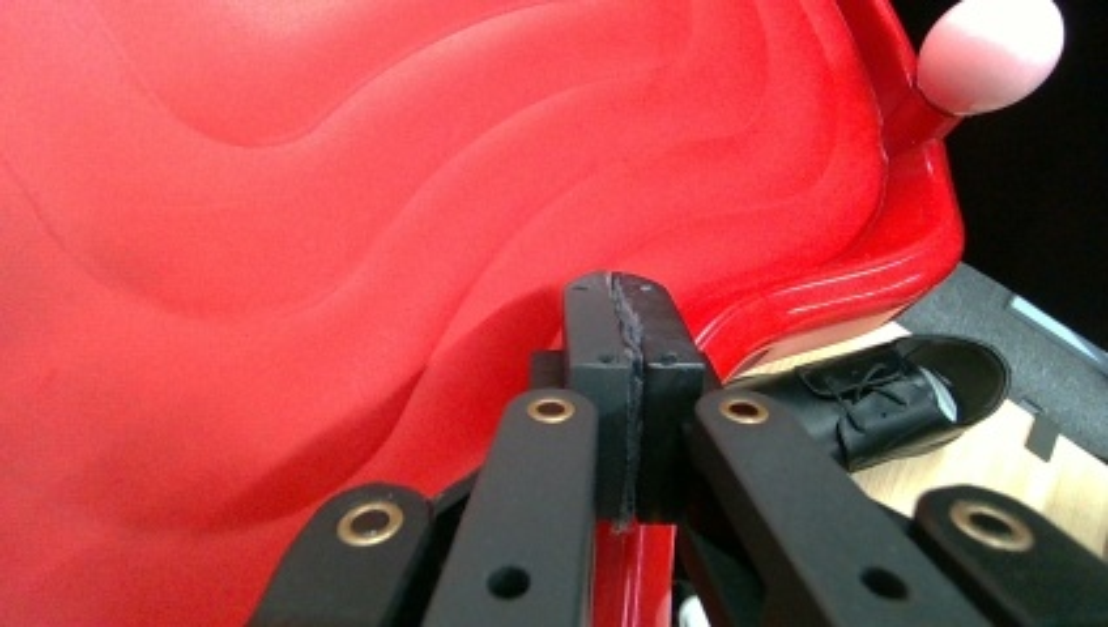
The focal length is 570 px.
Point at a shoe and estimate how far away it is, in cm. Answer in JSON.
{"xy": [889, 398], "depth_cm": 38.8}
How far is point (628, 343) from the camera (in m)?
0.082
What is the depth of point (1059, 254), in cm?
116.6
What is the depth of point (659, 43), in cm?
13.2
